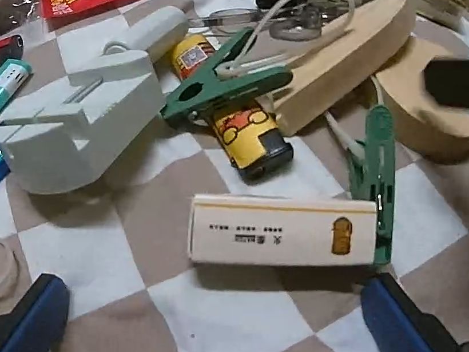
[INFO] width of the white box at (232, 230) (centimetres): 1.9
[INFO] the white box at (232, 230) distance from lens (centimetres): 9.5
